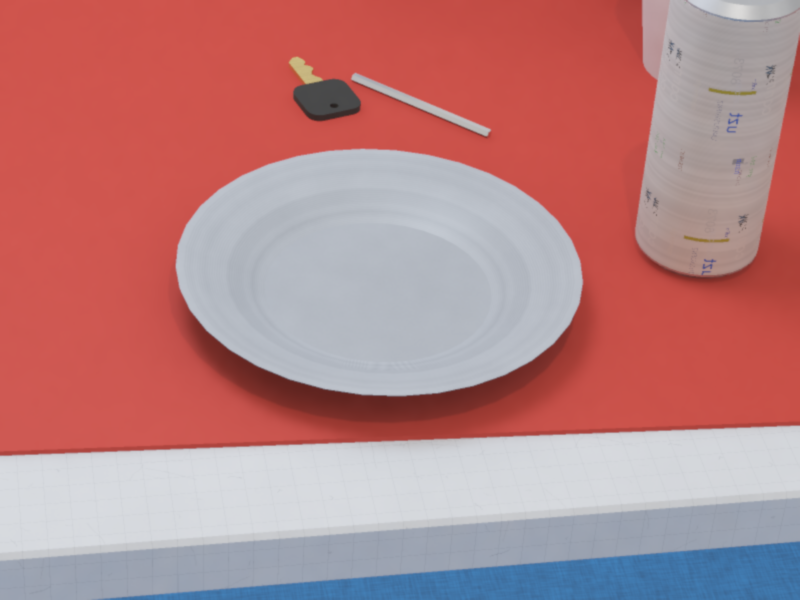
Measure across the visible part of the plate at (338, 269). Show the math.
Physical size ≈ 16.5 cm
Endpoints: (176, 263), (581, 280)
Size in the image = √((581 - 176)² + (280 - 263)²) = 405 px
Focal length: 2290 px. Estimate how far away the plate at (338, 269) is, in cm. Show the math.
Depth = focal length · physical size / size in the image = 2290 · 16.5 / 405 = 93.3 cm
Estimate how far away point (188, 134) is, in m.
1.03
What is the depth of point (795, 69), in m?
1.11
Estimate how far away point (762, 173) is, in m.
0.94
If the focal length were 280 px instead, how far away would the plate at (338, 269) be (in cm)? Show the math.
Depth = focal length · physical size / size in the image = 280 · 16.5 / 405 = 11.4 cm
